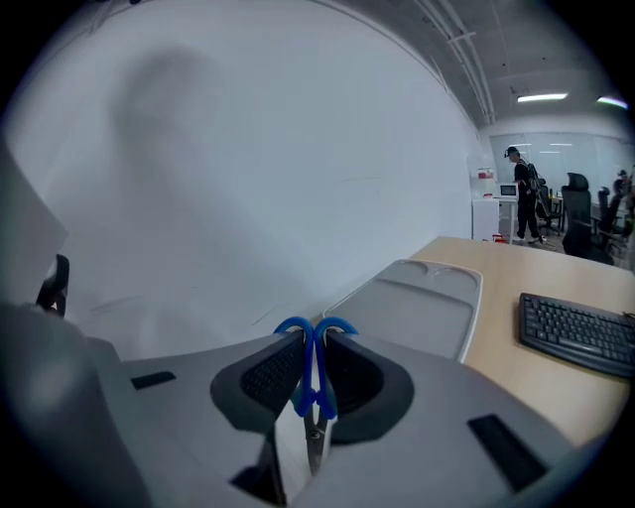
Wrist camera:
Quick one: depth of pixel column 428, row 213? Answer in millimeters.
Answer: Approximately 573 millimeters
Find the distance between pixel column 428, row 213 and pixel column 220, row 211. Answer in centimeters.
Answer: Approximately 76 centimeters
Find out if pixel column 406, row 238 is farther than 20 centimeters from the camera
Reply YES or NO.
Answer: YES
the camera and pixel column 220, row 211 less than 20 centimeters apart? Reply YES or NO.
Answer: NO
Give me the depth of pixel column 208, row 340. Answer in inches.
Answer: Approximately 10 inches
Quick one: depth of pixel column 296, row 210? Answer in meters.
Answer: Approximately 0.30 meters
